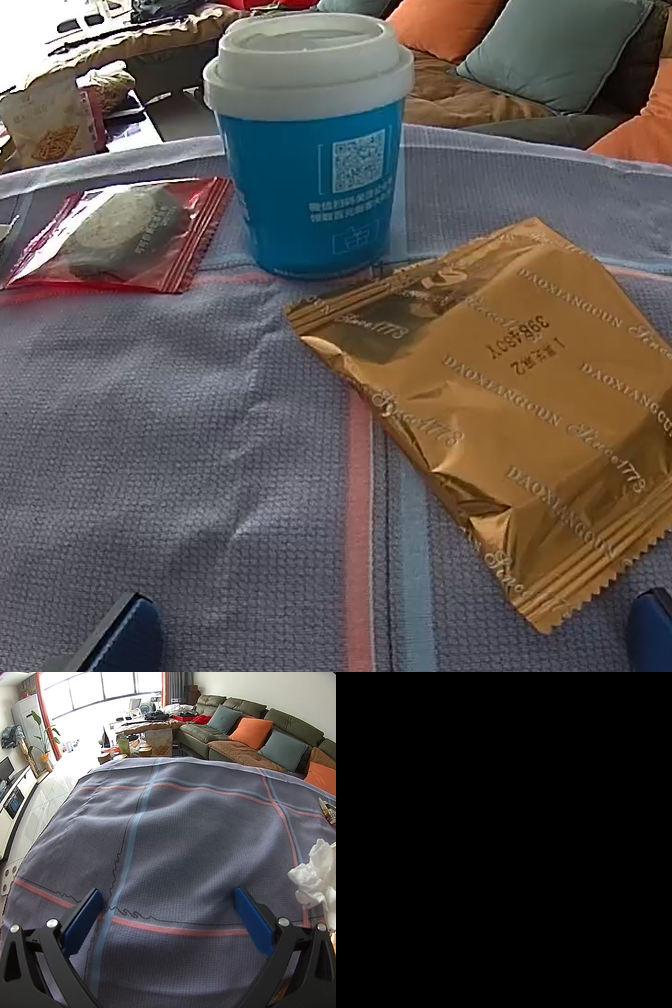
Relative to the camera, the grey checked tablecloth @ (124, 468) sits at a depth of 13.5 cm.
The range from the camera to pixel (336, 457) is 13.2 cm.
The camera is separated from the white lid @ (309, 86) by 13.7 cm.
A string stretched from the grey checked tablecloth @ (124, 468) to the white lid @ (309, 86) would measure 10.8 cm.
